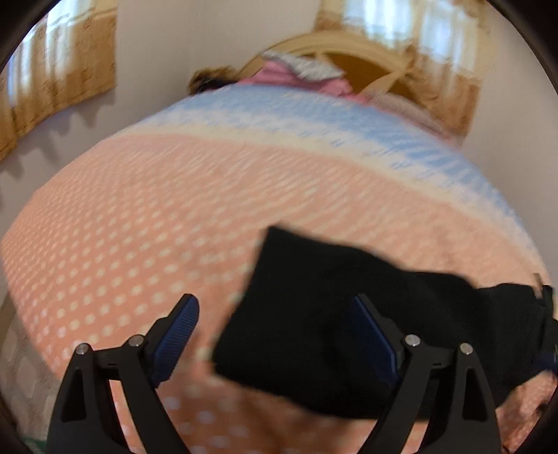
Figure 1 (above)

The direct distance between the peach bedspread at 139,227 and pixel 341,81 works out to 1402 millimeters.
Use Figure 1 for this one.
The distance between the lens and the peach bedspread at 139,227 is 192 millimeters.
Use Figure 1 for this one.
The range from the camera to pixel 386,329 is 78 millimeters.
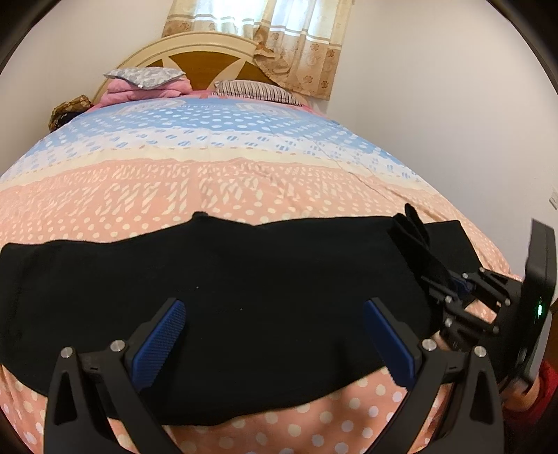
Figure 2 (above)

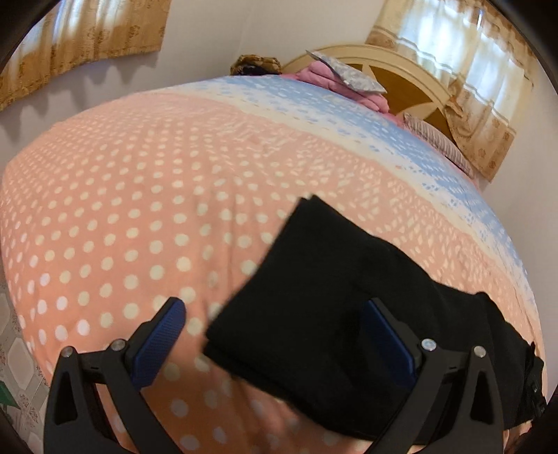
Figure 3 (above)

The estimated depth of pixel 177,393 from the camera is 72 millimeters.
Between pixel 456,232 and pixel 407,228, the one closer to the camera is pixel 407,228.
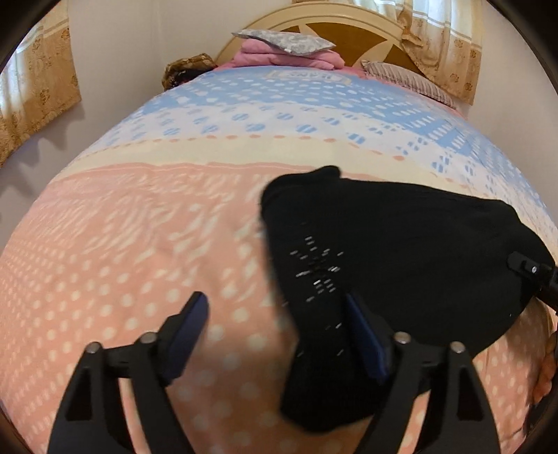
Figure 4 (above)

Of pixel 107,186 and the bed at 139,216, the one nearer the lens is the bed at 139,216.
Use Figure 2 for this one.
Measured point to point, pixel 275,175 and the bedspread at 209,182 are 102 millimeters apart.
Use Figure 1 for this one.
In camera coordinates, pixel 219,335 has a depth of 131 millimeters.
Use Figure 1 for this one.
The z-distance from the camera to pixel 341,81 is 1028 millimeters.
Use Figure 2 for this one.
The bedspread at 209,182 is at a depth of 285 millimeters.
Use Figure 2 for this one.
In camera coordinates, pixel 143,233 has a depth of 193 millimeters.
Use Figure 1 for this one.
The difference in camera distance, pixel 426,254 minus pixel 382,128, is -407 millimeters.
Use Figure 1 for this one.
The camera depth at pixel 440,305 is 154 millimeters.
